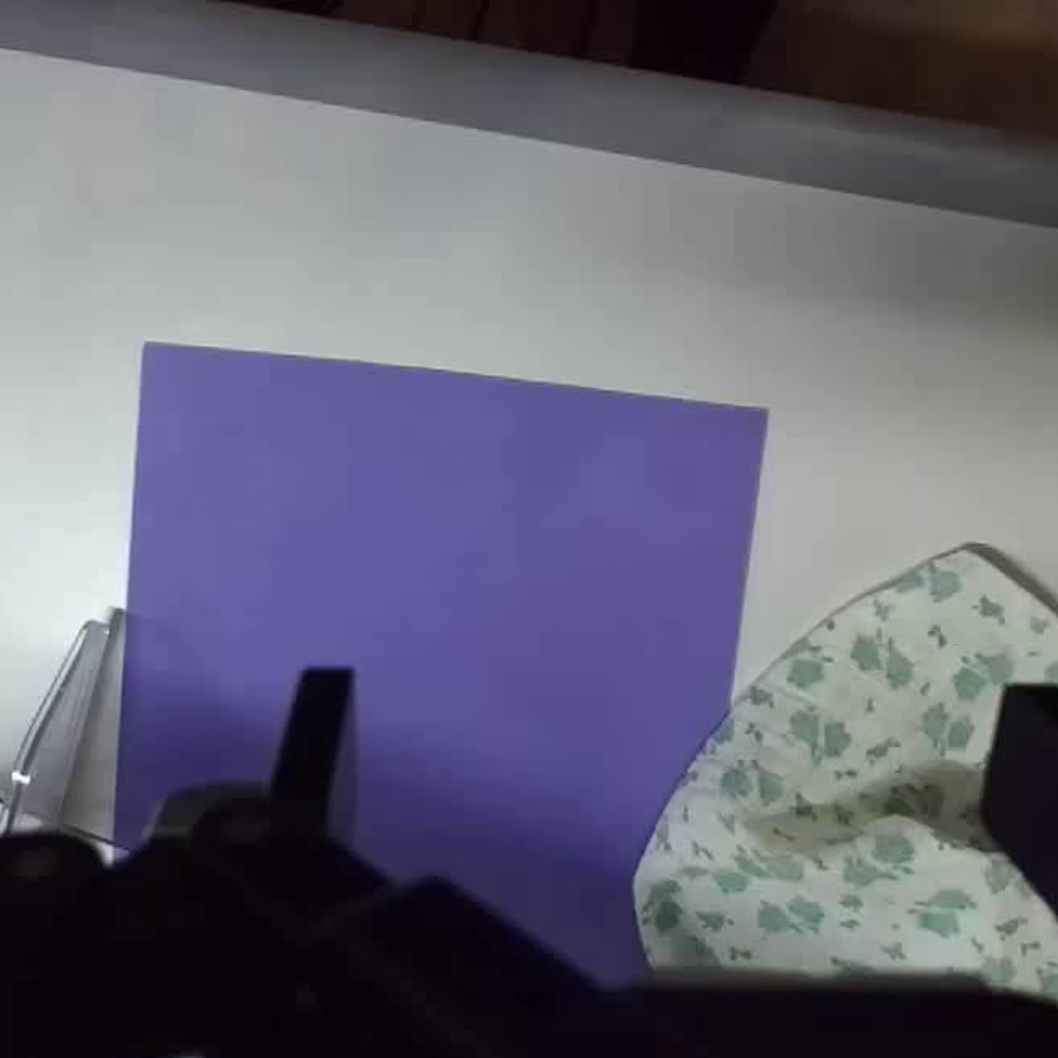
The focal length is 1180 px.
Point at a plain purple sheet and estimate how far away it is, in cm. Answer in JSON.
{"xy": [433, 548], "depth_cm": 48.6}
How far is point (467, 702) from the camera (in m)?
0.494
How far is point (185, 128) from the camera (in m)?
0.472
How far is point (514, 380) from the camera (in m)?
0.473
